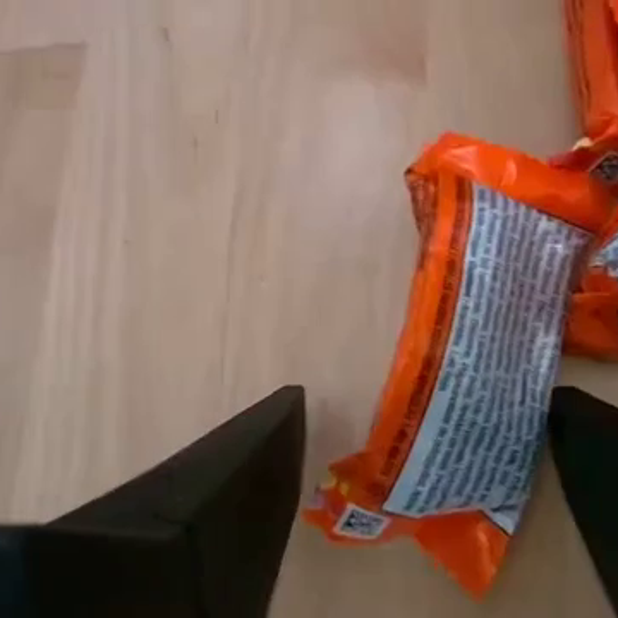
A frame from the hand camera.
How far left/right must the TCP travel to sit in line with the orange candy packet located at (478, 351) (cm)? Maybe 0.5cm right.
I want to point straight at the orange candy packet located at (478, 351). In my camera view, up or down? I'd say up.
